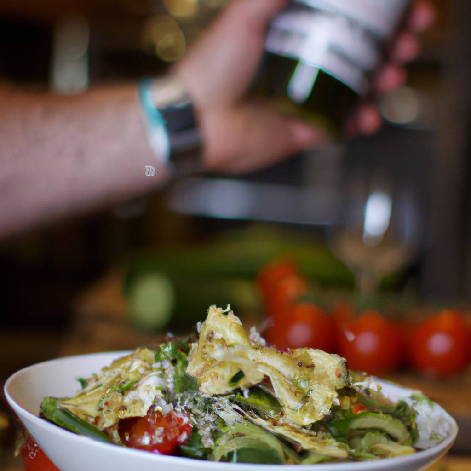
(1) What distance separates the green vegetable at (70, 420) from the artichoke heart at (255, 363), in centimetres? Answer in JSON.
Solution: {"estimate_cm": 8.9}
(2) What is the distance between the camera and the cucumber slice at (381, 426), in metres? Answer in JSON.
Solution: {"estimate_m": 0.448}
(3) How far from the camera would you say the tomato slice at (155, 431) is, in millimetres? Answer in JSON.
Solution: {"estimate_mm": 425}
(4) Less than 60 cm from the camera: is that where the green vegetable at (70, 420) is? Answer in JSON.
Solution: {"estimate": true}
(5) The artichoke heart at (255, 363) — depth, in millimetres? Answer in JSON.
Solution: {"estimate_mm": 432}
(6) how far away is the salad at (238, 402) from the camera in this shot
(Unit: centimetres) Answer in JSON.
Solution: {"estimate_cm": 43.6}
